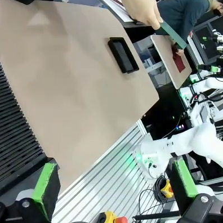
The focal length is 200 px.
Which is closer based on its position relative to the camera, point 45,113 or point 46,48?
point 45,113

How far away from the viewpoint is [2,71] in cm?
43.7

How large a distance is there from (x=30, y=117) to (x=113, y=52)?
556 mm

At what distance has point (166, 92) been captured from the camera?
2151 mm

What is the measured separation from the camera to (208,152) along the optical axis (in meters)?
0.837

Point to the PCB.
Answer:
(171, 34)

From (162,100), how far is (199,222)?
2.210 meters

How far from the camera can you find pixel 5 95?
426mm

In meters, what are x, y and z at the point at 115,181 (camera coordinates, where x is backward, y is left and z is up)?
(-0.866, -0.018, -0.309)

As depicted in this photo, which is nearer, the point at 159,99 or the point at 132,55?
the point at 132,55

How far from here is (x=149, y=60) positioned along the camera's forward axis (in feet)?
7.570

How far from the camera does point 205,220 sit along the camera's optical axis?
0.092 metres

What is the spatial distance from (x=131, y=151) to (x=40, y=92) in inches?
24.78

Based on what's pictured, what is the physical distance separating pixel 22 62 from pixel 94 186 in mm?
527

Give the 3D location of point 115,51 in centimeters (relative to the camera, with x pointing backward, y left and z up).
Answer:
(-90.6, -1.9, 27.4)

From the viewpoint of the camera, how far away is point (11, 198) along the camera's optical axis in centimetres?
33.7

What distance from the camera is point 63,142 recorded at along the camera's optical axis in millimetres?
541

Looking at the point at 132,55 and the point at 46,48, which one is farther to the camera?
the point at 132,55
